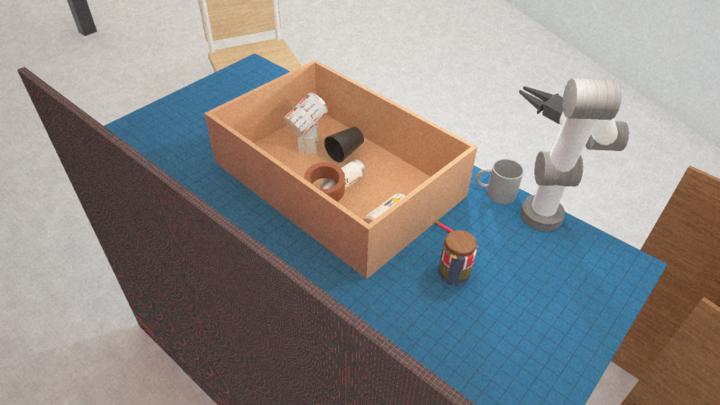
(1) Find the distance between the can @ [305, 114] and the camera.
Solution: about 1.5 metres
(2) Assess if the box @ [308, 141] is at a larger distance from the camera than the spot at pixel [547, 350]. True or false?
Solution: true
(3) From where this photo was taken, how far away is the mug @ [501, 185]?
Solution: about 1.4 metres
